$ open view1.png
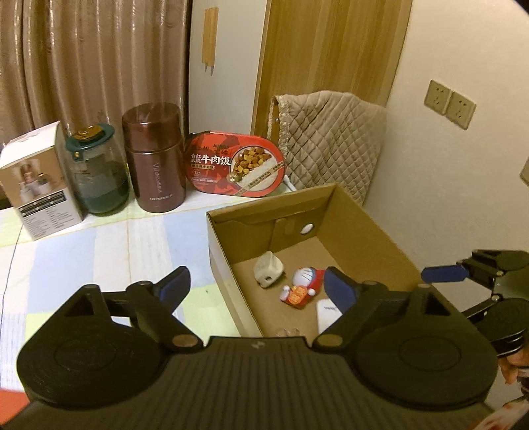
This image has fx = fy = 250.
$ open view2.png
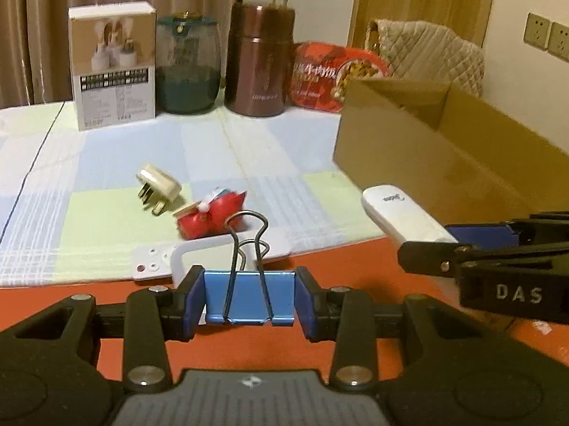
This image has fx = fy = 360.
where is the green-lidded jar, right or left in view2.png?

Left.

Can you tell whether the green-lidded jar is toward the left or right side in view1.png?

Left.

